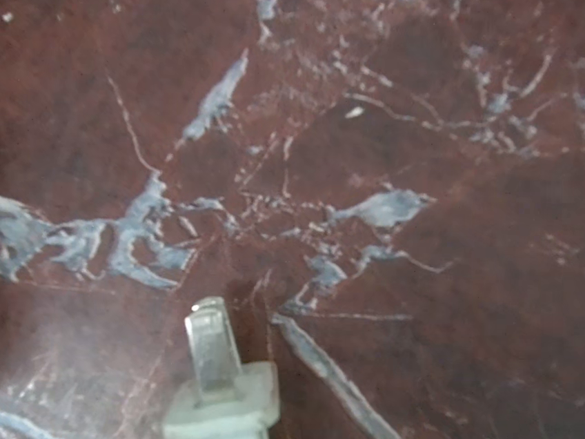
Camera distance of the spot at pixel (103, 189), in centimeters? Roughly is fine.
I'd say 11 cm.
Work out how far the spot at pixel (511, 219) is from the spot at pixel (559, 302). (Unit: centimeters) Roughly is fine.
Looks like 2 cm.
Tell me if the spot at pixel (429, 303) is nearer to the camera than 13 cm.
Yes
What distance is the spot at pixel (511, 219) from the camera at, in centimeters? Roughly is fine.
About 10 cm from the camera.
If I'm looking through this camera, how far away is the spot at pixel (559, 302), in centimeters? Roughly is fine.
10 cm, roughly.
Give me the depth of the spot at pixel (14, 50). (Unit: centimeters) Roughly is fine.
11 cm.
